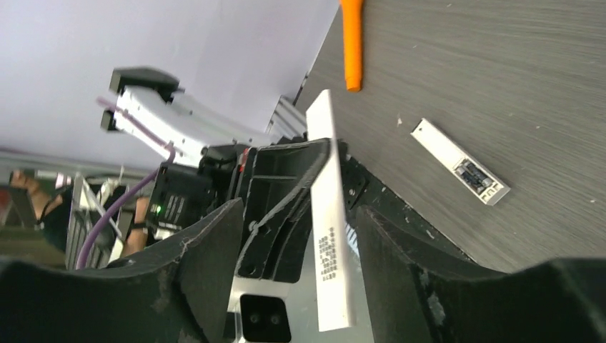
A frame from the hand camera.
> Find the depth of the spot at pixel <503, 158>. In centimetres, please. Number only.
37.6
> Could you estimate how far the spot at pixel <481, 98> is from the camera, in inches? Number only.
16.0
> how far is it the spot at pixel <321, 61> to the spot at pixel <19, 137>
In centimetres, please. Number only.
65.3
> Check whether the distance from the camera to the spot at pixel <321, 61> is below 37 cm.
No
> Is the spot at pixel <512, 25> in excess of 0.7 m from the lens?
No
